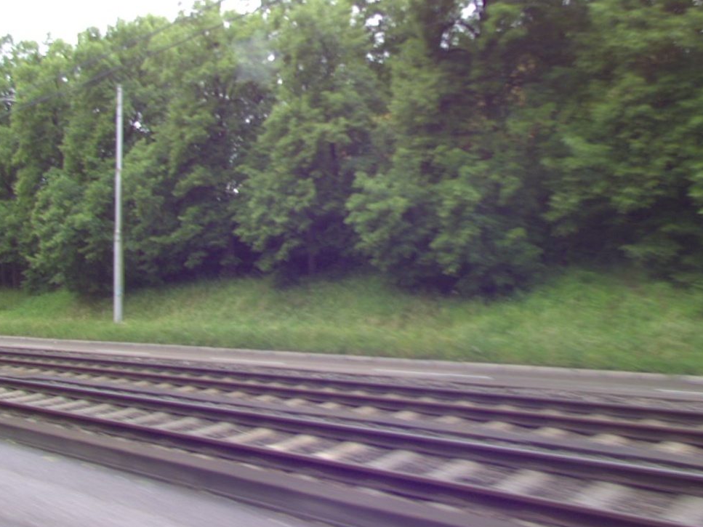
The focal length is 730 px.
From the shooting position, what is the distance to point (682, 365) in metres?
16.7

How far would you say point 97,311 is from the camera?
35886 mm

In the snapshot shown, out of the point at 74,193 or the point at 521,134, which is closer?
the point at 521,134

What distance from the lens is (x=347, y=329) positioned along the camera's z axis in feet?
79.2

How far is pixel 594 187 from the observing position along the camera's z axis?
2167 centimetres

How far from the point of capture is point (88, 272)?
3595 centimetres

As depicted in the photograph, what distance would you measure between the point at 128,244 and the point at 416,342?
17.5 m

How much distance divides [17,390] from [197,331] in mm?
15230

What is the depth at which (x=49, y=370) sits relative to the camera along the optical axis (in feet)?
50.6

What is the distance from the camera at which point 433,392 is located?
12088 millimetres

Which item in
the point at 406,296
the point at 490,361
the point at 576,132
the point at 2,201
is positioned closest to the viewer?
the point at 490,361

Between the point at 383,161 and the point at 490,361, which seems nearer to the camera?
the point at 490,361

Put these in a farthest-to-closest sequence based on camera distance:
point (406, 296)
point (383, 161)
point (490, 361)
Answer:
1. point (383, 161)
2. point (406, 296)
3. point (490, 361)

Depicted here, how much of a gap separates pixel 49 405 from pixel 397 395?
5.44 m

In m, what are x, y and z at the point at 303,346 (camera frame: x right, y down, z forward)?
(-1.59, 2.67, 23.74)

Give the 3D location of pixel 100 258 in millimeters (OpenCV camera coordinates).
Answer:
(-12151, -236, 34507)

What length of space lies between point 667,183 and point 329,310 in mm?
11816

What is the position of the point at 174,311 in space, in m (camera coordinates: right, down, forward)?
(-7.72, 2.05, 31.22)

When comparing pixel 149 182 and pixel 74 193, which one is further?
pixel 74 193

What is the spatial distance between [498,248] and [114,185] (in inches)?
811

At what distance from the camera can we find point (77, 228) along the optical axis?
3360 cm

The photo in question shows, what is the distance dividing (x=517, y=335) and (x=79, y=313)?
25108 millimetres

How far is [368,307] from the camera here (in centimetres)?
2573
